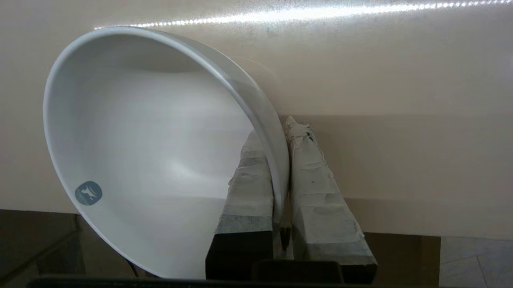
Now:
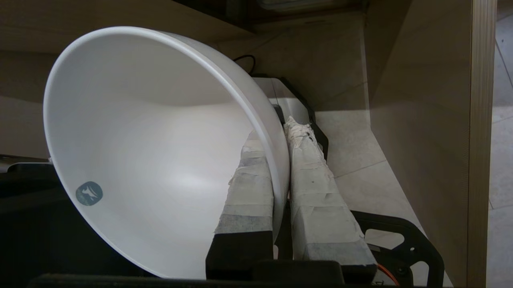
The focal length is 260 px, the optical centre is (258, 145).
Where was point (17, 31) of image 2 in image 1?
out of view
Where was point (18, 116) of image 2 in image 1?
out of view
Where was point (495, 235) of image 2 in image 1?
out of view
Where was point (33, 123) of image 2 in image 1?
out of view
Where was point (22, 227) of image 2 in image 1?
out of view
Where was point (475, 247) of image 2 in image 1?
out of view
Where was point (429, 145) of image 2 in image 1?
out of view
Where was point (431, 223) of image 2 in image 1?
out of view
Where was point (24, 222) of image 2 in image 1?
out of view
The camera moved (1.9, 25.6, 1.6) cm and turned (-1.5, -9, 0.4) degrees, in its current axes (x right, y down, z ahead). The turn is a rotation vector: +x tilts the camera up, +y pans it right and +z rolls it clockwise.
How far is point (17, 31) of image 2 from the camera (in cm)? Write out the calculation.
Match in image 1: out of view, so can't triangulate
Estimated depth ≈ 56.7 cm
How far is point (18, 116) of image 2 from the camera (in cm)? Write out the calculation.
Match in image 1: out of view, so can't triangulate
Estimated depth ≈ 100.3 cm
